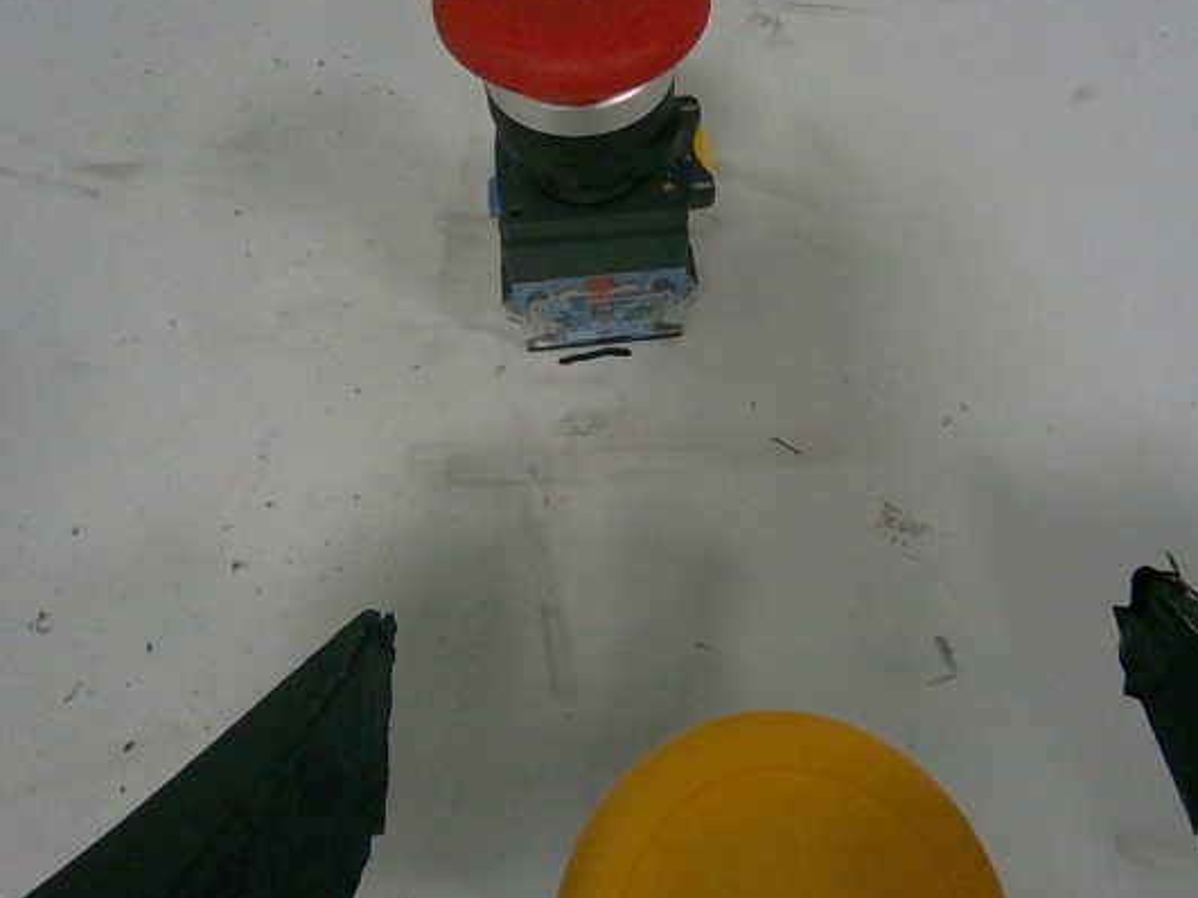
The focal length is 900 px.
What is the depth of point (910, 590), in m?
0.162
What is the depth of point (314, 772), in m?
0.081
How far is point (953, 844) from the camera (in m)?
0.075
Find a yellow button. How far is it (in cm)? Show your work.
Position in the image: (781, 829)
Opposite edges: (585, 826), (971, 826)
Size in the image = 971 - 585 = 386 px
Physical size ~ 3.3 cm
Distance = focal length * physical size / size in the image = 900 * 3.3 / 386 = 7.7 cm
